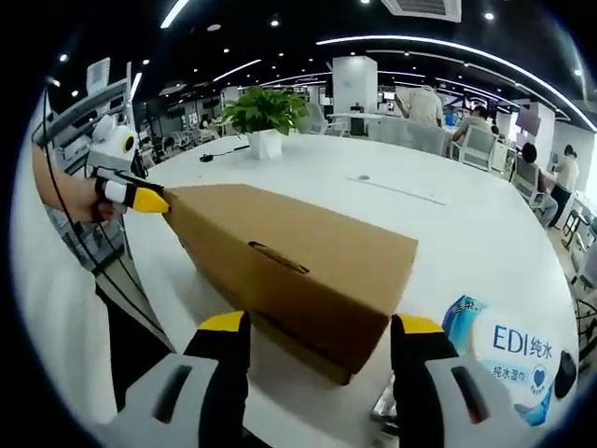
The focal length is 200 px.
Is the spot at (292, 351) more distant from the camera than 0.3 meters? Yes or no? Answer: No.
From this vantage point, how far off is the spot at (335, 63)? Round it. Answer: 3.8 meters.
camera to the spot at (337, 81) distance pls
Round it. Answer: 4.1 meters.
